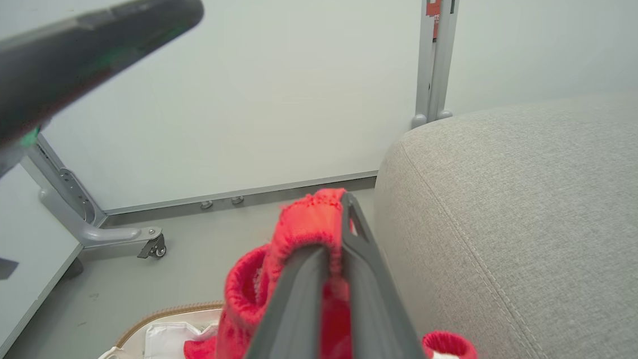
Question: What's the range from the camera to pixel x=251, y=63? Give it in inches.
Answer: 24.6 inches or so.

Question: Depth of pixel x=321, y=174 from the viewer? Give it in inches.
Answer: 32.0 inches from the camera.

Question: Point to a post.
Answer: x=436, y=60

